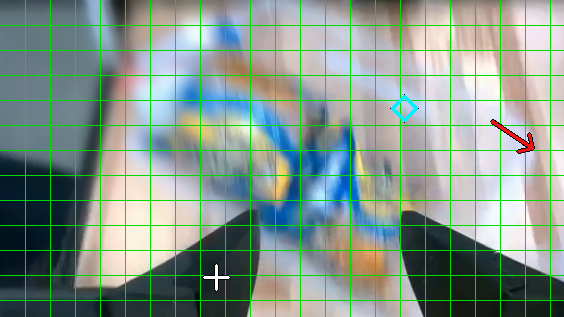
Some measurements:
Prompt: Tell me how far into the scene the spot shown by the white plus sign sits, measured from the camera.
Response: 6.6 cm.

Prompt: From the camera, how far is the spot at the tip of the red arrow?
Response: 33.6 cm.

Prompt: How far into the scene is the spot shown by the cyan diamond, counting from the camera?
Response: 36.3 cm.

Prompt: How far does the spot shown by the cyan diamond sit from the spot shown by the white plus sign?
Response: 34.2 cm.

